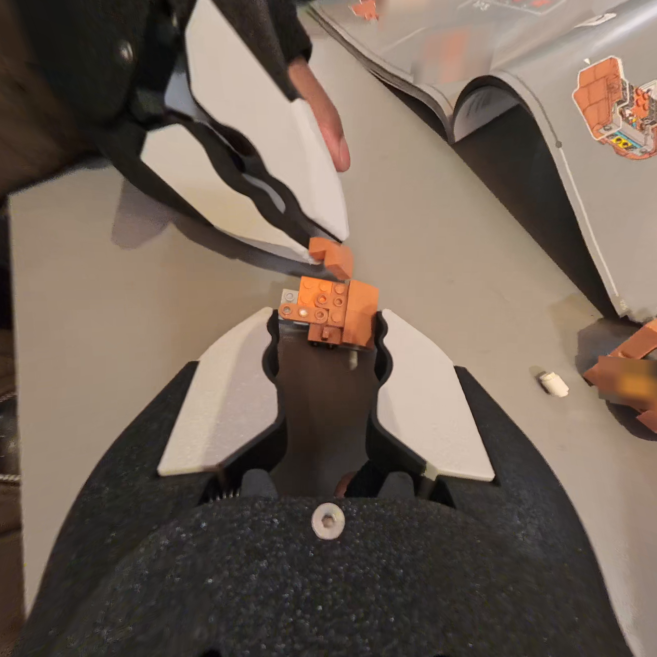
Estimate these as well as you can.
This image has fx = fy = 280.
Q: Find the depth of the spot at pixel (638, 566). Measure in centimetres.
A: 11.8 centimetres
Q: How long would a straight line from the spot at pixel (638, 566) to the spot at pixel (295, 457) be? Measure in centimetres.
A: 15.6 centimetres
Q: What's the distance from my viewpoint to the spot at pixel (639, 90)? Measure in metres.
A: 0.136 metres
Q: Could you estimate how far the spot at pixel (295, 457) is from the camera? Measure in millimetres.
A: 145 millimetres
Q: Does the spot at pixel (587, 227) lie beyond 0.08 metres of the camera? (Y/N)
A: Y
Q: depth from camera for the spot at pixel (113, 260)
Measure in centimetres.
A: 19.0 centimetres
